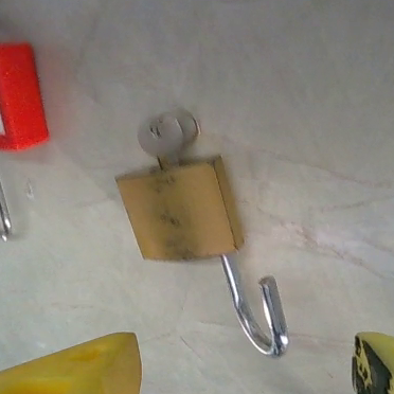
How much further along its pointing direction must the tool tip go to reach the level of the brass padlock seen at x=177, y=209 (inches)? Projected onto the approach axis, the distance from the fingertips to the brass padlock seen at x=177, y=209 comes to 3.1 inches.
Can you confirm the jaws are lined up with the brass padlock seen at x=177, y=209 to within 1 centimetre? No.
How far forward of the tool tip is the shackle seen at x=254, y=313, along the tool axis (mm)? The shackle seen at x=254, y=313 lies ahead of the gripper tips, along the gripper axis, by 82 millimetres.
